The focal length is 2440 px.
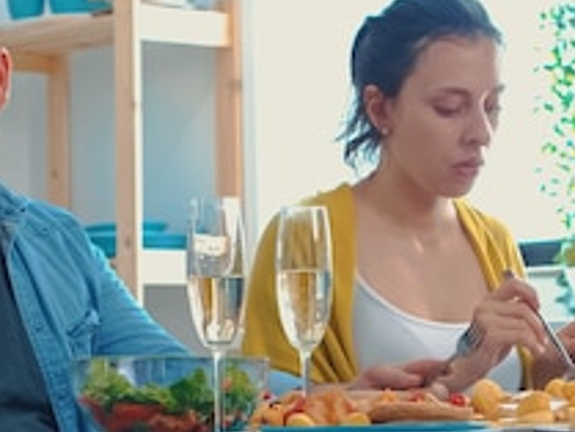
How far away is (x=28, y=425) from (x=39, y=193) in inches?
127

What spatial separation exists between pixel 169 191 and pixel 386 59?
2.25m

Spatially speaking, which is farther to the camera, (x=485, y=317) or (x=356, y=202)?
(x=356, y=202)

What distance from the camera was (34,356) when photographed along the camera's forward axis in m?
2.78

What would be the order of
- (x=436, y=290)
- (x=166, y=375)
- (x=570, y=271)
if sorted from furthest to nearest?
1. (x=570, y=271)
2. (x=436, y=290)
3. (x=166, y=375)

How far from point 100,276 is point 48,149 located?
3.00m

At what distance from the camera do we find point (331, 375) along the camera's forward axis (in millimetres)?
3187

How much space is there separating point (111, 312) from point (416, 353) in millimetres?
481

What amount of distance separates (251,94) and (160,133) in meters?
0.31

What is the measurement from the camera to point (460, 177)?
132 inches

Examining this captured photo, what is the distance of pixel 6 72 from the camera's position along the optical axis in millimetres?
3052

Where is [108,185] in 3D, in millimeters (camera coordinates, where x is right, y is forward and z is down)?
(-425, 5792, -72)

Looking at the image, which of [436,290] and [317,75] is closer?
[436,290]

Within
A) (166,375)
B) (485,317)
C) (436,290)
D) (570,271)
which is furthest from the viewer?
(570,271)

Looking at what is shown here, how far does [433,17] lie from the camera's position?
3.37 m

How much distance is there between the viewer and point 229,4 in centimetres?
538

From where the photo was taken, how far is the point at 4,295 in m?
2.81

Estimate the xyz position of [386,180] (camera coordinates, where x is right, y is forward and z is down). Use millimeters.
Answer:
(138, 3402, -50)

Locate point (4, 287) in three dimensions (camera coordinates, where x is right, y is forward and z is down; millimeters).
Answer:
(-329, 2821, 83)

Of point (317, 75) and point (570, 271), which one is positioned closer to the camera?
point (570, 271)

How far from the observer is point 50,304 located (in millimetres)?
2825

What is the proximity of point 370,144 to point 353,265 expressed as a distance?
10.3 inches

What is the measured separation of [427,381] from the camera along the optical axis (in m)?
2.83
